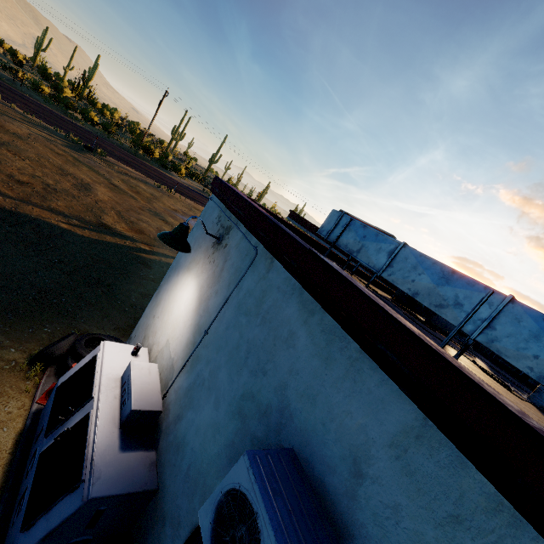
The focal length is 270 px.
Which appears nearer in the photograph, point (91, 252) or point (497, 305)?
point (497, 305)

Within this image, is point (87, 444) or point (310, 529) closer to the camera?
point (310, 529)

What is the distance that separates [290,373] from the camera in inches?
78.4

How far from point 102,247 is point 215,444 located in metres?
9.57

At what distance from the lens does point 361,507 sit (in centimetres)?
136

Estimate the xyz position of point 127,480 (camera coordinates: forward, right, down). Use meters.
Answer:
(2.59, -1.37, 1.99)

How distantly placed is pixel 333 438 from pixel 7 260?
28.0 ft

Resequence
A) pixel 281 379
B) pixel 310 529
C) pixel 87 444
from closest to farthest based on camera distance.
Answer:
1. pixel 310 529
2. pixel 281 379
3. pixel 87 444

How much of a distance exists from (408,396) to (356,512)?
2.12ft

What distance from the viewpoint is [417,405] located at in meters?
1.28

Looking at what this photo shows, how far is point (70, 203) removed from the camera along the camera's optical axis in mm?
11336

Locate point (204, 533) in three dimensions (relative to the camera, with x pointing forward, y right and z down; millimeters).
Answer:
(1499, -372, 1440)

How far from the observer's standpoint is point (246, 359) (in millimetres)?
2420

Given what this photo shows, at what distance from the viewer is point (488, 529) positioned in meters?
1.03

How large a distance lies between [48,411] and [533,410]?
6093 mm

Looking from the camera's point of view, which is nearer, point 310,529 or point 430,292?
point 310,529

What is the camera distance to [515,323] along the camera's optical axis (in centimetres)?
193

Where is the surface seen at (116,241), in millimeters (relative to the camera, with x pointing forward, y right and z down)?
(10695, -6133, -1187)

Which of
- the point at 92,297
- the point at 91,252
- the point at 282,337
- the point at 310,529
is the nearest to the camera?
the point at 310,529

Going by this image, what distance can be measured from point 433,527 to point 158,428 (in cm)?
292

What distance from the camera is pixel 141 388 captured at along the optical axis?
3.18 meters

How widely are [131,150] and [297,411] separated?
122 feet

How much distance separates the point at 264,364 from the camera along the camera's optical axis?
2221 millimetres
